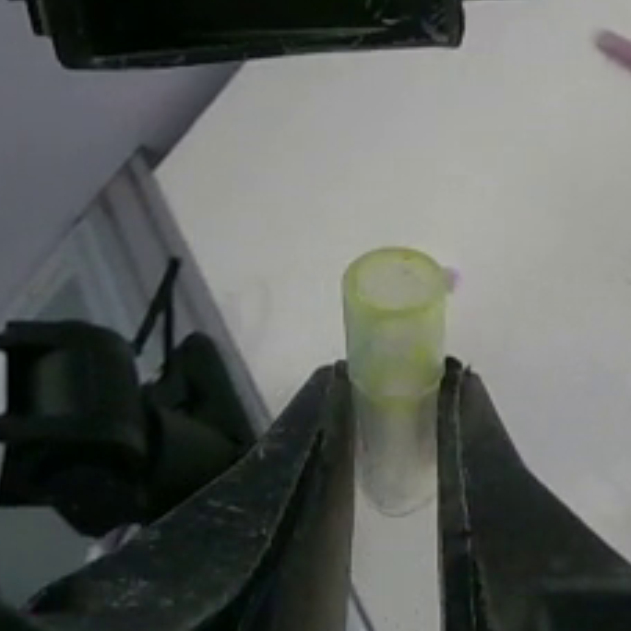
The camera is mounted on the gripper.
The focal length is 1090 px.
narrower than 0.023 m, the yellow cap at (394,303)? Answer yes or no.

Yes

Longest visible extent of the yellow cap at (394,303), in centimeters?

Approximately 2.0 cm

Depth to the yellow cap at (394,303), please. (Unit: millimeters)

Approximately 127 mm

